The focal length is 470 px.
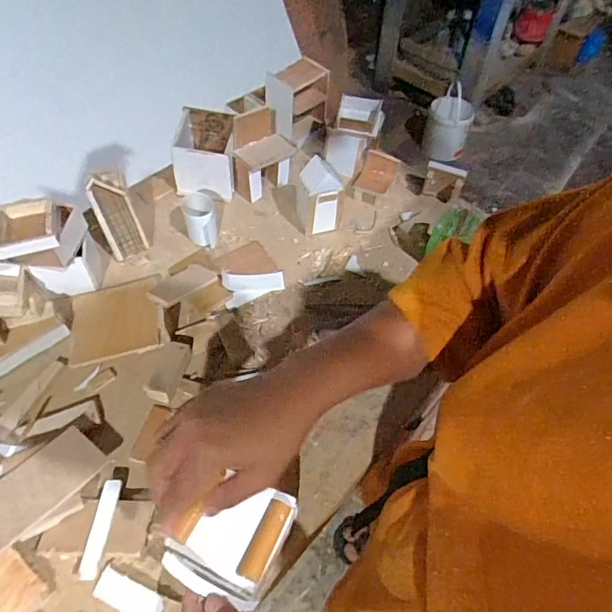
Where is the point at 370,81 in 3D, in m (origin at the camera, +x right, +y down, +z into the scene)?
(0.338, -1.168, 2.459)

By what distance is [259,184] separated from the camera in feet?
2.275

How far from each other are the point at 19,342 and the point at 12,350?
0.012 meters

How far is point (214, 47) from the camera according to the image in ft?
3.974

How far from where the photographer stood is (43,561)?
0.422 meters

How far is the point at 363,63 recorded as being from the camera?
2296 millimetres

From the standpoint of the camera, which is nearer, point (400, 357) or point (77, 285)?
point (400, 357)

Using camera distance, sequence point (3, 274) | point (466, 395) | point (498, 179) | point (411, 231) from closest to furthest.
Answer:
point (466, 395) < point (3, 274) < point (411, 231) < point (498, 179)

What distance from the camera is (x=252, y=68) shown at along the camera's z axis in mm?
1299

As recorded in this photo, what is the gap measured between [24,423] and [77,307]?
0.151m

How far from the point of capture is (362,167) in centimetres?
73.5

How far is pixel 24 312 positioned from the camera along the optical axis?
540 mm

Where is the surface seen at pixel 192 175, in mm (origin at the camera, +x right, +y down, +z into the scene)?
(-159, -183, 671)

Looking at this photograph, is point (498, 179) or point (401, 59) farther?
point (401, 59)

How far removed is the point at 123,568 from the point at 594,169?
7.613ft

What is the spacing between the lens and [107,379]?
1.723ft

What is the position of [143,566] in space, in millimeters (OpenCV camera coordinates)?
(-143, 230, 420)

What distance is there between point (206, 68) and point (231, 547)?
1.217 metres

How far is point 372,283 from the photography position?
62.3 centimetres

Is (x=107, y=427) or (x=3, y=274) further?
(x=3, y=274)

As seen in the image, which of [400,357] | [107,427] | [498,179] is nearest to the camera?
[400,357]

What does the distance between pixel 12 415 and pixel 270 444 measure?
33.0cm

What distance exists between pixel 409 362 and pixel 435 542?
13.2 cm
